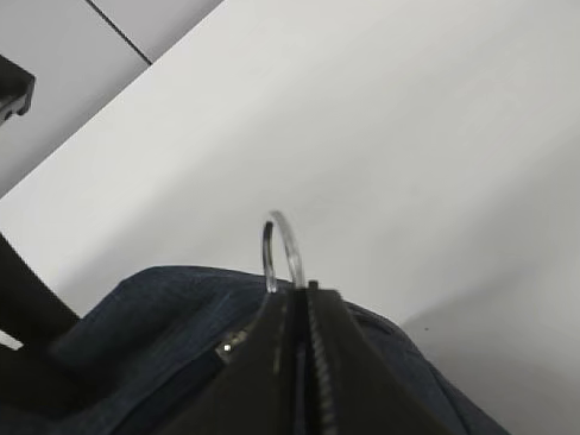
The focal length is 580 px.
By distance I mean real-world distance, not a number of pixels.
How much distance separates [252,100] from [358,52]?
11.6cm

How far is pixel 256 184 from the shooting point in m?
0.497

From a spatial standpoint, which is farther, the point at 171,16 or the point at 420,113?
the point at 171,16

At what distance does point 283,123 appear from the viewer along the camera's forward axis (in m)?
0.524

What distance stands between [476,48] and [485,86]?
0.044 m

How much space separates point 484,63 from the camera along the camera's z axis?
0.428 meters

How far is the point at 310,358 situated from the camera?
0.098m

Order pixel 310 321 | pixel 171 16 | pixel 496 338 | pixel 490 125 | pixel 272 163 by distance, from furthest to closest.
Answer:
pixel 171 16
pixel 272 163
pixel 490 125
pixel 496 338
pixel 310 321

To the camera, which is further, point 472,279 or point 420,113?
point 420,113

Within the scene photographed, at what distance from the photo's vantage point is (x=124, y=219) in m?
0.578

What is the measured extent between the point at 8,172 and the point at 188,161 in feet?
1.044

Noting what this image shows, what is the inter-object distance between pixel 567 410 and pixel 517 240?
9.9cm

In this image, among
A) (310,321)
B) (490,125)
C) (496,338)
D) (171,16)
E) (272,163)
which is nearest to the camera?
(310,321)

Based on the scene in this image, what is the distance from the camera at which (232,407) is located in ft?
0.253

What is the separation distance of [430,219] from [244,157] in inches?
8.18

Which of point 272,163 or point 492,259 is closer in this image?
point 492,259

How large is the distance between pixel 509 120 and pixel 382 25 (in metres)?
0.185

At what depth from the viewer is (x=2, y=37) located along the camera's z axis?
26.19 inches

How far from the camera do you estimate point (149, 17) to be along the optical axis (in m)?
0.717

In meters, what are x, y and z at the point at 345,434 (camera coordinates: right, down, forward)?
(0.007, 0.026, 0.070)

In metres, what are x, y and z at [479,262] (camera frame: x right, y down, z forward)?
(0.112, 0.026, 0.343)

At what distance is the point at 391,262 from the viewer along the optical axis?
1.235ft

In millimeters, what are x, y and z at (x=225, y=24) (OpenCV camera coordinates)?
(-77, -231, 697)
